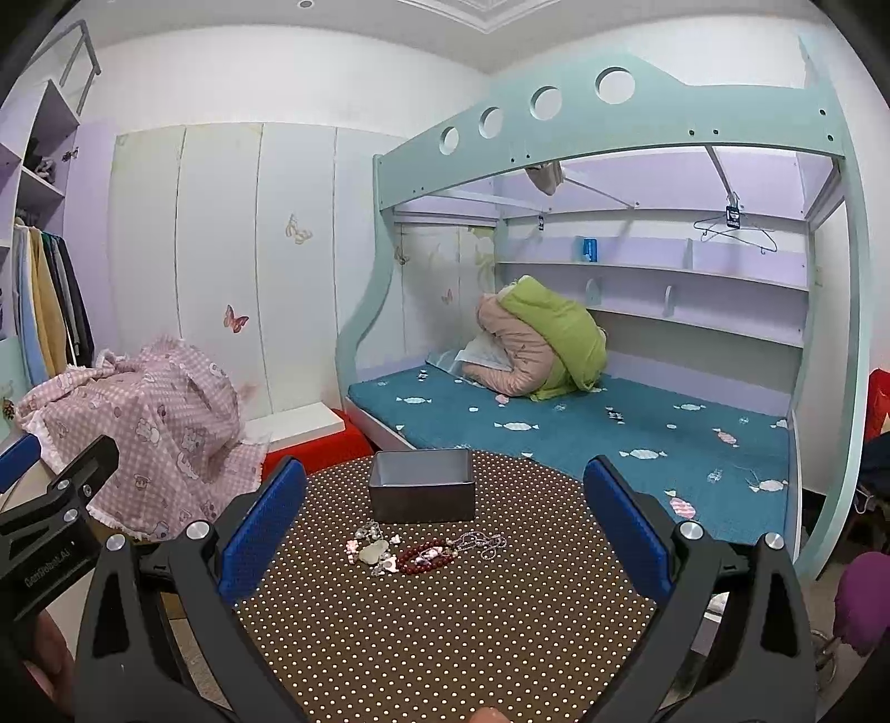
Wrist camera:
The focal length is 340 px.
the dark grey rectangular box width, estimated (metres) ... 0.138
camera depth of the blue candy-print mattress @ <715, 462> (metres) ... 0.863
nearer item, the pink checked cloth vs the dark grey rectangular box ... dark grey rectangular box
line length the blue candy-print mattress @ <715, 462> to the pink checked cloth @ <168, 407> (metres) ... 1.702
